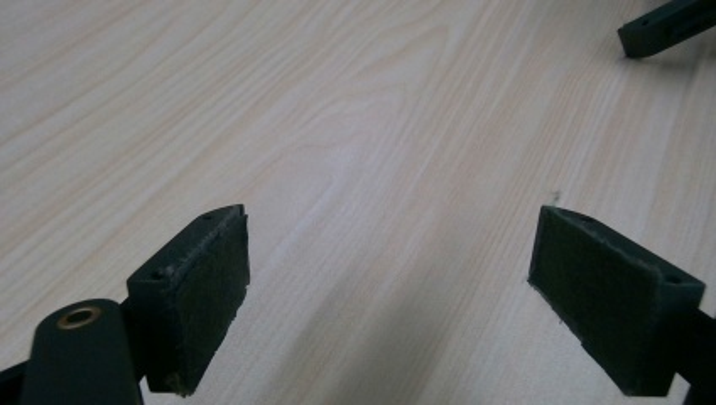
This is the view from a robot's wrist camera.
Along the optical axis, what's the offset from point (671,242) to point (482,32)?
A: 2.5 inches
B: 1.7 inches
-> A
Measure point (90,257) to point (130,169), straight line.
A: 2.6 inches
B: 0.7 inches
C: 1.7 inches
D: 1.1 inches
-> C
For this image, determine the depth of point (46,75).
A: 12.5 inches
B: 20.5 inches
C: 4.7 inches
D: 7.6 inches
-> D
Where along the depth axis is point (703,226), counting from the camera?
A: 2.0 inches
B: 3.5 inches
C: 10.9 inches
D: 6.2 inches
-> D
